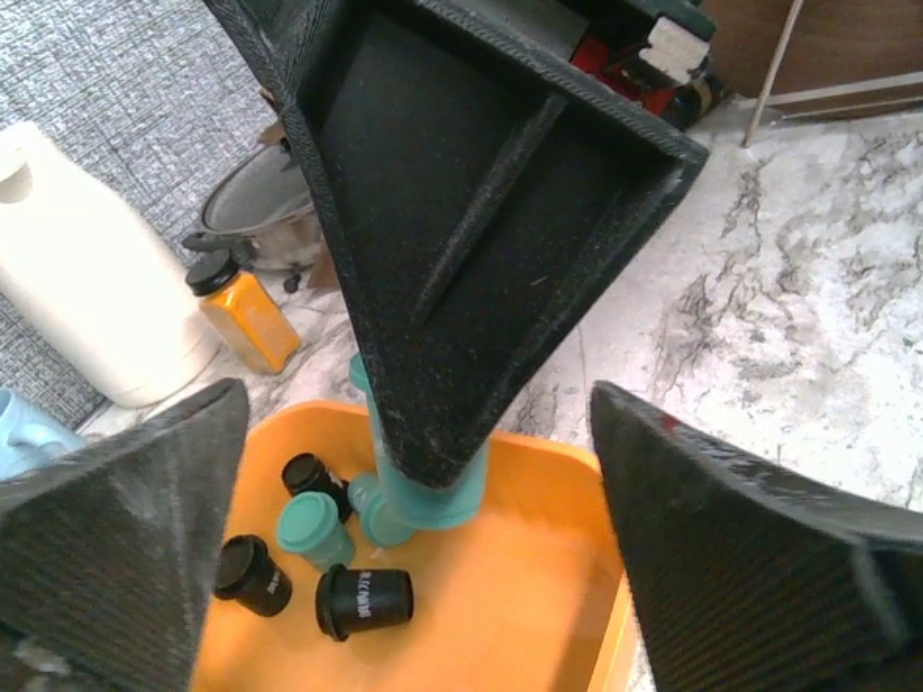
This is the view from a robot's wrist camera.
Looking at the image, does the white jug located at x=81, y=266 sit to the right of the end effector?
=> no
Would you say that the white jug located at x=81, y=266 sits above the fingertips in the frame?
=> yes
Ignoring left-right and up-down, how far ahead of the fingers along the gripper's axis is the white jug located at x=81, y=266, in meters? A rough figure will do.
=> 0.27 meters
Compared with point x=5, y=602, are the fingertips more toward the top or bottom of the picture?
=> top
